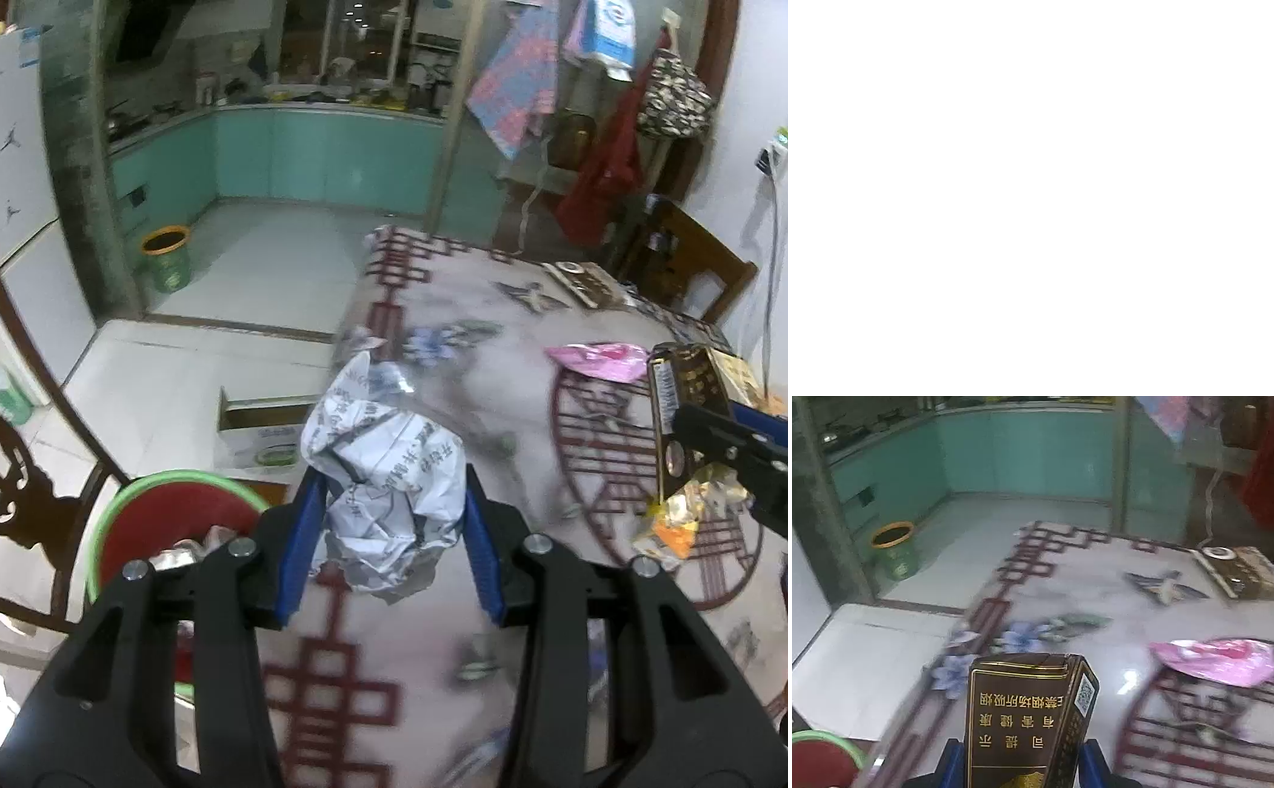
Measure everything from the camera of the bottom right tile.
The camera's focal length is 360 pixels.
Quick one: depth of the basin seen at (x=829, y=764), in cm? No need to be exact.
about 44 cm
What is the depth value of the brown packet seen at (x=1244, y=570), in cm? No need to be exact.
about 50 cm
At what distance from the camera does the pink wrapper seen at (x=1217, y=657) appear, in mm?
about 372 mm
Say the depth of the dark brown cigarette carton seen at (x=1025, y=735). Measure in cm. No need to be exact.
about 11 cm
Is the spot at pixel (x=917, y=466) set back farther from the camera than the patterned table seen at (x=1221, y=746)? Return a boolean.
true
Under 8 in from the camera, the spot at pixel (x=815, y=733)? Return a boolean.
false
